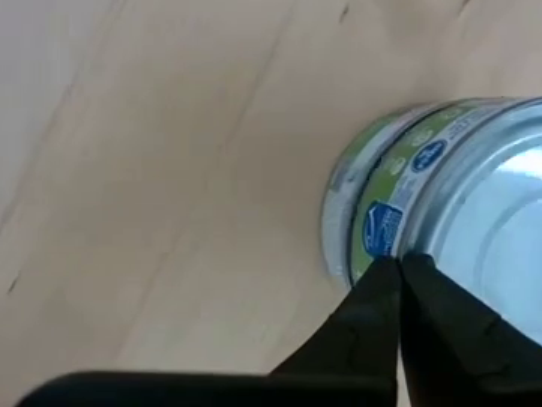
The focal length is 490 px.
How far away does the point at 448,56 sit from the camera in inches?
6.34

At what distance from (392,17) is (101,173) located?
10.3 centimetres

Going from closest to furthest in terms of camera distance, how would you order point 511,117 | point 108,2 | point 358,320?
point 358,320 → point 511,117 → point 108,2

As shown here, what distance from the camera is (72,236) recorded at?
0.149 m

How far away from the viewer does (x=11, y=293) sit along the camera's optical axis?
0.149 metres

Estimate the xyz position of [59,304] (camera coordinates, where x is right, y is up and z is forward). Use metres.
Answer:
(-0.061, -0.029, 0.152)

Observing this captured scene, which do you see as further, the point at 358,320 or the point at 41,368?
the point at 41,368

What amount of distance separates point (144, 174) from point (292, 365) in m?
0.101

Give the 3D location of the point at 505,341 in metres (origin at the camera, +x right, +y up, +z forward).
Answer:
(0.032, -0.019, 0.063)

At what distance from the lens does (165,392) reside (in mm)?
36

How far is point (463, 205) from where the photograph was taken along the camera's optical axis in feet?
0.338

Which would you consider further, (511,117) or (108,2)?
(108,2)

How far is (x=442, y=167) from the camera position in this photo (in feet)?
0.341

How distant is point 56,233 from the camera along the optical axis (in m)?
0.148

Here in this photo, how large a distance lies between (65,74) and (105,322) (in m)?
0.073

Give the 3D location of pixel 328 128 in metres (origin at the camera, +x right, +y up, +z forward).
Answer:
(0.019, 0.025, 0.158)

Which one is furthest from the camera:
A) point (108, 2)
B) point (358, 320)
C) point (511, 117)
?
point (108, 2)

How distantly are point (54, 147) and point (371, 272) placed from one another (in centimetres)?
9.9

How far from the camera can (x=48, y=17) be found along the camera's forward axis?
138mm

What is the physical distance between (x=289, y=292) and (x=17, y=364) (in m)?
0.082

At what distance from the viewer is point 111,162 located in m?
0.147

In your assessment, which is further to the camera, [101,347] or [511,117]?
[101,347]

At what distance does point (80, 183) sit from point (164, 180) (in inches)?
0.90
